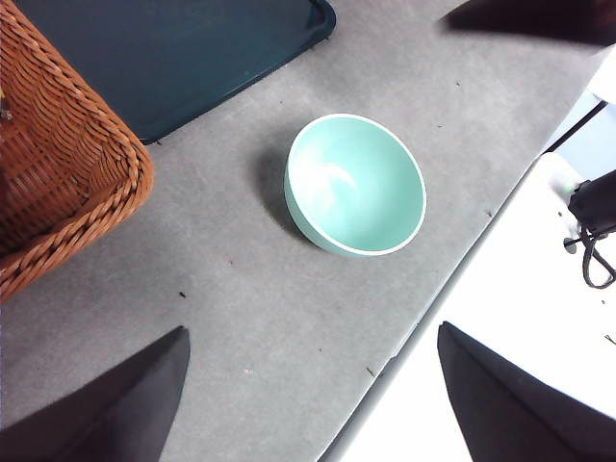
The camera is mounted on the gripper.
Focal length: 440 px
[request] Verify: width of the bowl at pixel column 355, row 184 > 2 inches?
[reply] Yes.
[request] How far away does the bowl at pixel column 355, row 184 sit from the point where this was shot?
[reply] Looks like 0.400 meters.
